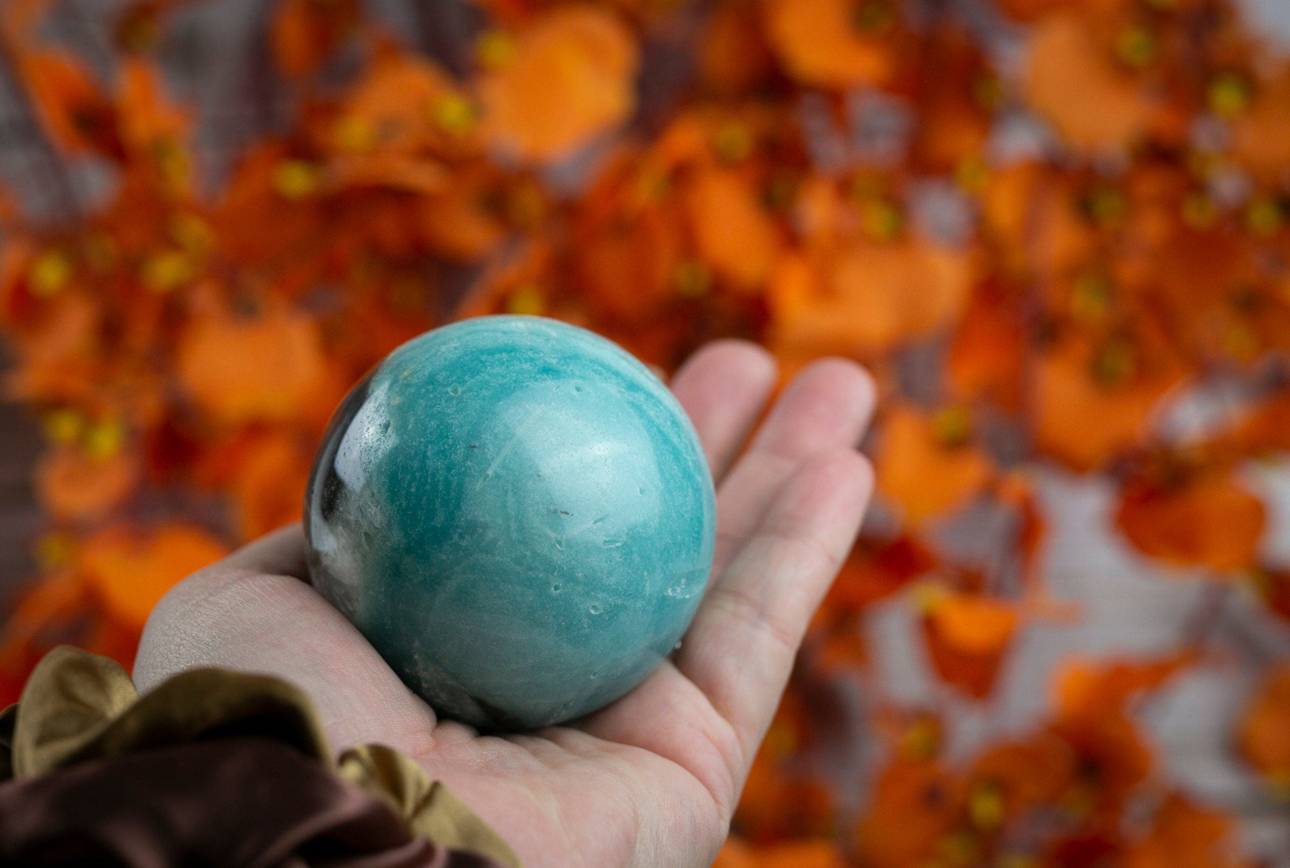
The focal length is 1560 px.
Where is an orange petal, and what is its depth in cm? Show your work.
Pixel: (561, 84)
Edge pixels: (494, 146), (624, 26)
Apparent size = sqrt((624 - 494)**2 + (146 - 26)**2) = 177 px
Actual size ~ 4.3 cm
Distance from the camera = focal length * actual size / apparent size = 1560 * 4.3 / 177 = 37.9 cm
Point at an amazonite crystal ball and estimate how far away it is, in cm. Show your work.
Pixel: (514, 518)
Edge pixels: (390, 355), (633, 684)
Apparent size = sqrt((633 - 390)**2 + (684 - 355)**2) = 409 px
Actual size ~ 7.2 cm
Distance from the camera = focal length * actual size / apparent size = 1560 * 7.2 / 409 = 27.5 cm
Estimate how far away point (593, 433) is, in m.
0.274
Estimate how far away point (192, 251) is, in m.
0.384
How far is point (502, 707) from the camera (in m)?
0.280
